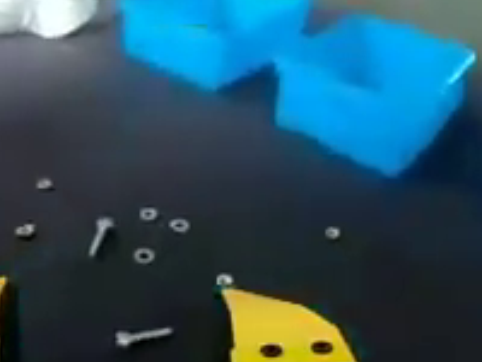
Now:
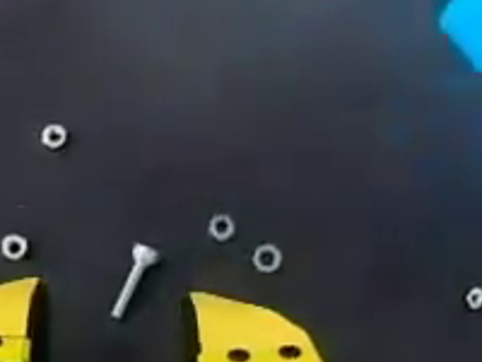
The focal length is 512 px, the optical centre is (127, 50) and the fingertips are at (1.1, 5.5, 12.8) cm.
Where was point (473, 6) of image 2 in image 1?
[290, 97]
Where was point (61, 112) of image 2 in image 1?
[28, 215]
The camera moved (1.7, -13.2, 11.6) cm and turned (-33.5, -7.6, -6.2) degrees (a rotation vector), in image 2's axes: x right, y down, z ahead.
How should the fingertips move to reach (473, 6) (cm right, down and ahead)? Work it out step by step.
In image 1: (290, 97)
Lens distortion: large, but it has little effect on this depth
Corrected for the turn = (290, 97) rotated by (33.5, 7.6, 6.2) degrees = (407, -205)
Disparity in y = -205 − 6 = -211 px
Pixels from centre = -205 − 50 = -255 px
Depth = (focal length × move down − pixels from centre × move ahead) ÷ disparity = (512 × (-13.2) − (-255) × 11.6) ÷ (-211) = (-6758.4 − (-2958)) ÷ (-211) = -3800.4 ÷ (-211) = 18.0 cm
Right of the camera ≈ 14.6 cm
Down from the camera ≈ -1.9 cm
Offset = (right, down, depth) − fingertips = (14.6, -1.9, 18.0) − (1.1, 5.5, 12.8) = (13.5, -7.4, 5.2) cm
Between the fingers? no
